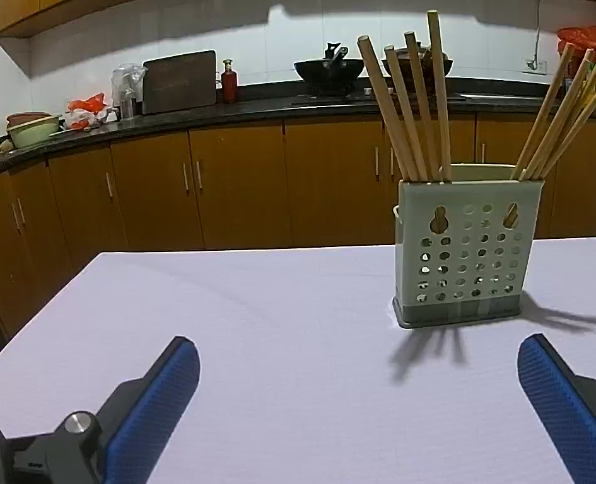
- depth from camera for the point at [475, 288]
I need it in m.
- 0.34 meters
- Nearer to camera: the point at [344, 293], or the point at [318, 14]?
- the point at [344, 293]
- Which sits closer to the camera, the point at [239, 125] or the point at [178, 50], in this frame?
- the point at [239, 125]
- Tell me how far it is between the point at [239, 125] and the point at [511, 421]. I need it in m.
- 1.41 meters
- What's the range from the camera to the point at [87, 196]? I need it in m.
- 1.59 meters
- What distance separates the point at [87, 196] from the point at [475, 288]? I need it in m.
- 1.72 meters
